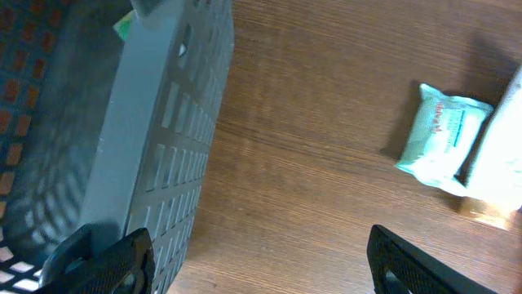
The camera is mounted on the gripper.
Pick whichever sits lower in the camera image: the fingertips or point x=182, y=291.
point x=182, y=291
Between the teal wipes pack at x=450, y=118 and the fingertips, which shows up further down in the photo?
the fingertips
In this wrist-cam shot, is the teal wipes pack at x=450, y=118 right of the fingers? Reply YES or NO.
YES
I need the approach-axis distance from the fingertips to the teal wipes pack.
22.8 centimeters
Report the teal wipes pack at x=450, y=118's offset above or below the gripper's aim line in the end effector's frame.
3.4 centimeters down
